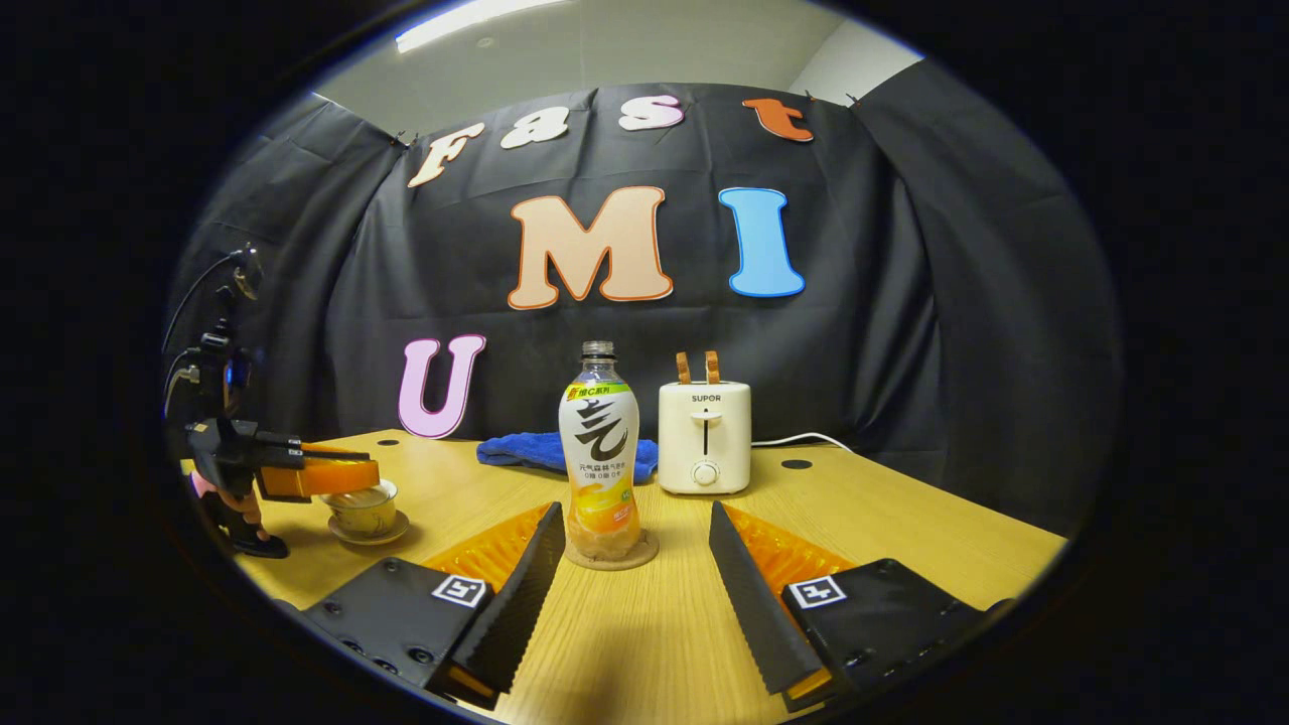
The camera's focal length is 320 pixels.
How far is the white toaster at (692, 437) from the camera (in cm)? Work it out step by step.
Actual size ≈ 12.4 cm
Edge pixels: (659, 437), (750, 437)
Apparent size = 750 − 659 = 91 px
Distance = focal length × actual size / apparent size = 320 × 12.4 / 91 = 43.6 cm
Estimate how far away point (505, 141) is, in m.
0.782
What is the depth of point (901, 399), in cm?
68.8
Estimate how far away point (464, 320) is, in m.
0.799
